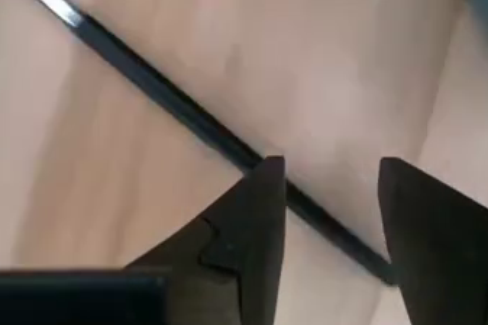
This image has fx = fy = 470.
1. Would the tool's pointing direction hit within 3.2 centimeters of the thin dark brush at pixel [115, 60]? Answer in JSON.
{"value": false}
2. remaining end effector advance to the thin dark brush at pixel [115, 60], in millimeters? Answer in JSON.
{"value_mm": 12}
